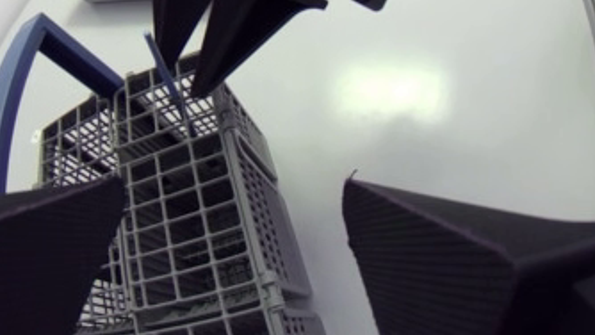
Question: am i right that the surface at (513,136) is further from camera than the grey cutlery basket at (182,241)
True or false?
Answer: True.

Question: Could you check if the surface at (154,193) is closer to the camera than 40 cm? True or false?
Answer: True.

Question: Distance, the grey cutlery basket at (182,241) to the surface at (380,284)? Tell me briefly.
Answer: The distance from the grey cutlery basket at (182,241) to the surface at (380,284) is 15.0 cm.

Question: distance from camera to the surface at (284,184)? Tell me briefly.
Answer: From where the picture was taken, the surface at (284,184) is about 33.1 cm away.

